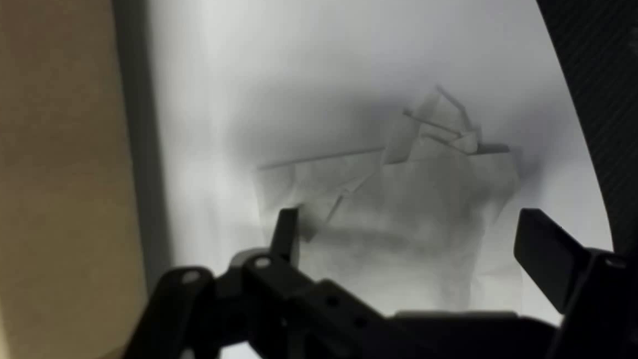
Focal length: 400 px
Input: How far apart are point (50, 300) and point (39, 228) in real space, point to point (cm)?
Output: Around 2.2 cm
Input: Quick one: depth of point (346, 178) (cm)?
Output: Around 17.7 cm
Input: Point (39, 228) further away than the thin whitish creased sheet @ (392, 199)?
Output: No
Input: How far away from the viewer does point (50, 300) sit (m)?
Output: Around 0.120 m
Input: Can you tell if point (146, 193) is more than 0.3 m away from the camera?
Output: No
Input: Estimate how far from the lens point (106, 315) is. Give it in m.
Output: Around 0.137 m
